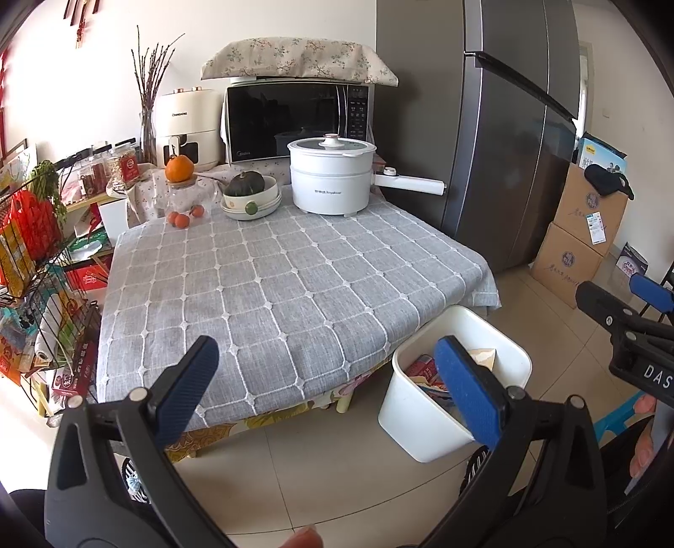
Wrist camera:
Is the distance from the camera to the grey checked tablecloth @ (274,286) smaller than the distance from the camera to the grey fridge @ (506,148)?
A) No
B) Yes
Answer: B
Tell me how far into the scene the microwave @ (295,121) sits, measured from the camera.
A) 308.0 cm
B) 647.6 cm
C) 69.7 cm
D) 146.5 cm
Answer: C
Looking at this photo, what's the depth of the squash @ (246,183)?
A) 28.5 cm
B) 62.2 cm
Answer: B
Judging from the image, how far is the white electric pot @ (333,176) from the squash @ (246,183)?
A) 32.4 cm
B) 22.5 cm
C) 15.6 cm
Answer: B
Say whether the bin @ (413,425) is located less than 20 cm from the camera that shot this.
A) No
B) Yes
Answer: A
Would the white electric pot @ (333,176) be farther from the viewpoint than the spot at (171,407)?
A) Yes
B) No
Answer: A
